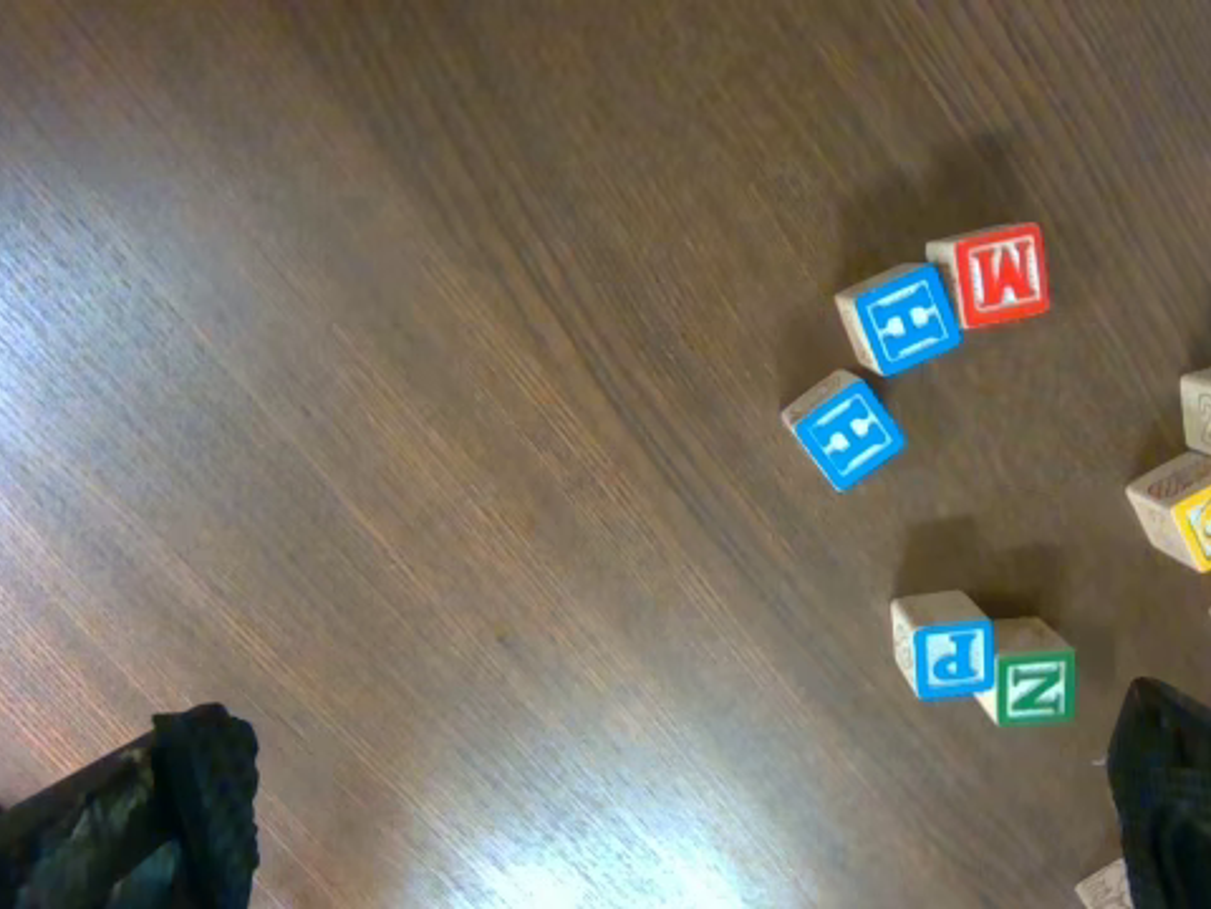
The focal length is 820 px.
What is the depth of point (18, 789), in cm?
35.7
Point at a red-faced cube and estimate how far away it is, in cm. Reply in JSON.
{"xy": [990, 261], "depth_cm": 27.6}
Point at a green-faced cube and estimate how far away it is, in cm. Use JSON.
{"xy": [1028, 698], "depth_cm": 31.4}
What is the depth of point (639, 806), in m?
0.359
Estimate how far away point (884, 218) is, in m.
0.302
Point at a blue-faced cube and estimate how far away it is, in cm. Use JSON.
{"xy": [843, 427], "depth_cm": 29.0}
